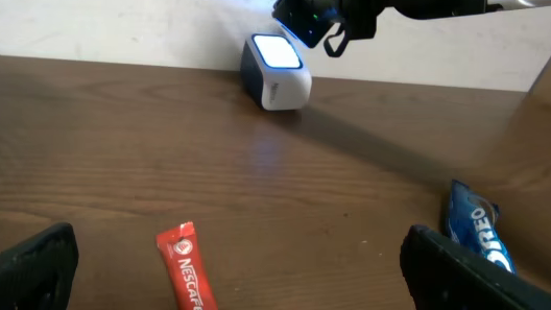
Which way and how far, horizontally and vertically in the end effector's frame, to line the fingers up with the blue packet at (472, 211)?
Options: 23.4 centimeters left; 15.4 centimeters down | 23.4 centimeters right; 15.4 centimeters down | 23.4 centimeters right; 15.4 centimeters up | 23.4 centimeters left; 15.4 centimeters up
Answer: 23.4 centimeters right; 15.4 centimeters down
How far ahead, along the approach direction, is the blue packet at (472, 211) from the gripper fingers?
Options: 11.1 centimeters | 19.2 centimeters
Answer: 19.2 centimeters
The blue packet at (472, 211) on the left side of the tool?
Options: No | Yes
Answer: No
